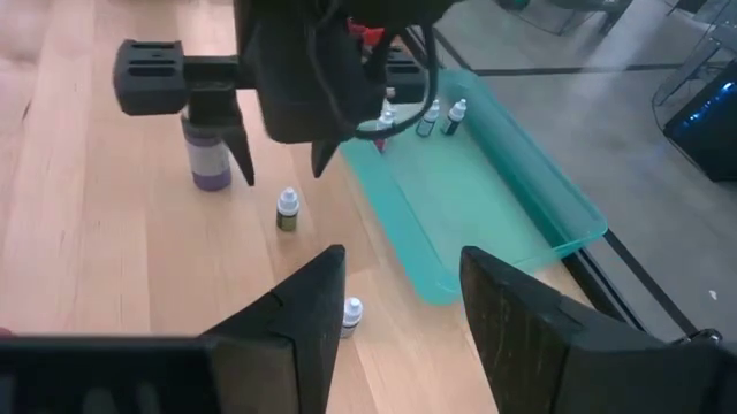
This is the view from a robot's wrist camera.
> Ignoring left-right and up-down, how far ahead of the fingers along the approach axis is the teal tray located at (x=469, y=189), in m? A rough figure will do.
0.31 m.
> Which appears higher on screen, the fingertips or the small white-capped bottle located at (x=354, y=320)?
The fingertips.
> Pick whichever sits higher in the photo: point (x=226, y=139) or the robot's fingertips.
Point (x=226, y=139).
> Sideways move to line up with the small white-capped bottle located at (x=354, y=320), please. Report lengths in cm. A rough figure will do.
Left 2 cm.
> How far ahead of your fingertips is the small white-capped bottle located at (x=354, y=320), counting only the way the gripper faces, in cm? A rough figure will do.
13 cm.
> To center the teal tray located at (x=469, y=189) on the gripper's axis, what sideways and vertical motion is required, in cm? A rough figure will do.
Right 11 cm, then down 8 cm.
